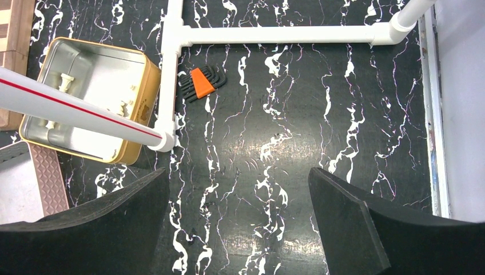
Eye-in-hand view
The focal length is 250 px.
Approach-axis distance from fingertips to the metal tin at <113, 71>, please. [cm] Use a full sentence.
The axial distance from the jaws to the metal tin at <113, 71> is 30.9 centimetres.
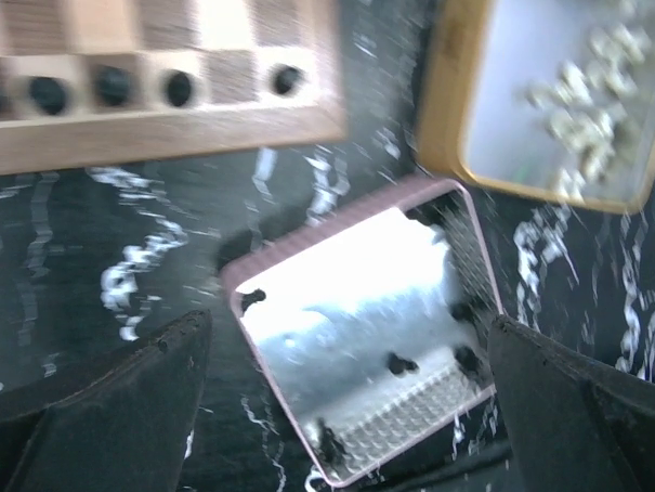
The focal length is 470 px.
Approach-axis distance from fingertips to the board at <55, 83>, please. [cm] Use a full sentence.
The axial distance from the jaws to the board at <55, 83> is 13.7 centimetres.
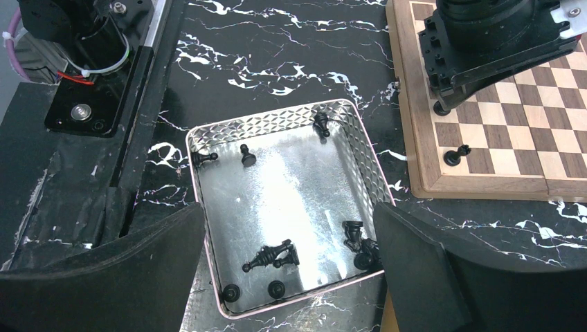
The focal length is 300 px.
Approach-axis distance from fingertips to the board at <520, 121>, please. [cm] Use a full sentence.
The axial distance from the jaws to the board is 18.5 centimetres.
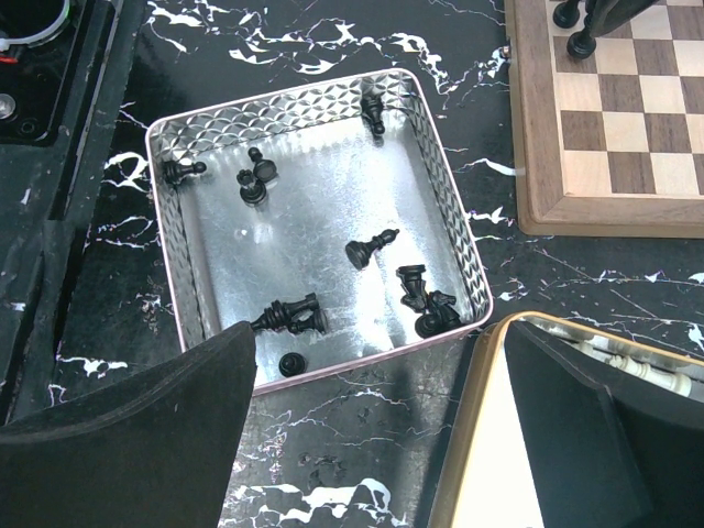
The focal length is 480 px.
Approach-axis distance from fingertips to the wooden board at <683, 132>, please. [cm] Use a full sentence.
The axial distance from the jaws to the wooden board at <683, 132> is 19.9 centimetres.
